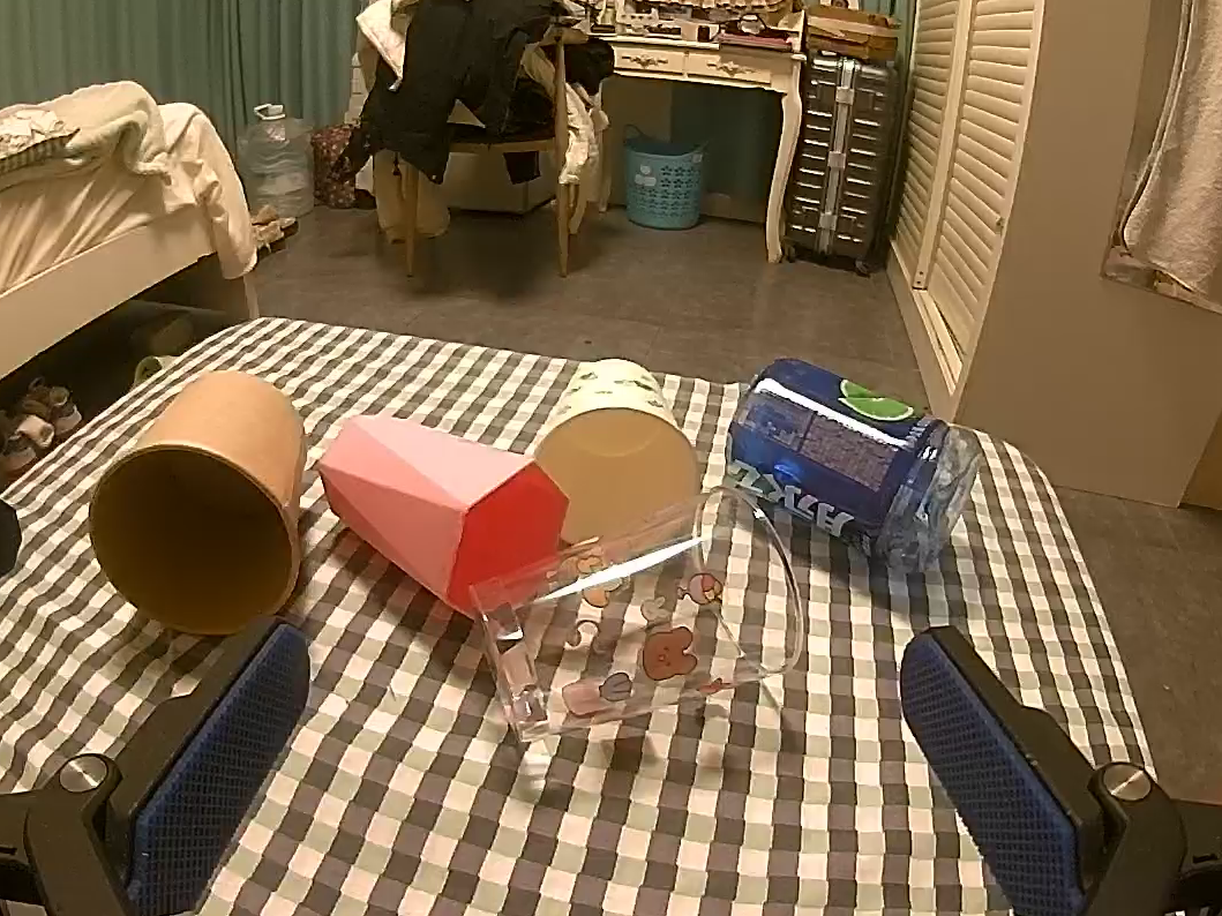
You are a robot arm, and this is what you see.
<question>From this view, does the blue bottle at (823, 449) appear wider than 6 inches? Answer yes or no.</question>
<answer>no</answer>
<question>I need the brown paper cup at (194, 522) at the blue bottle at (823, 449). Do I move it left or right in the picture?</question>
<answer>right</answer>
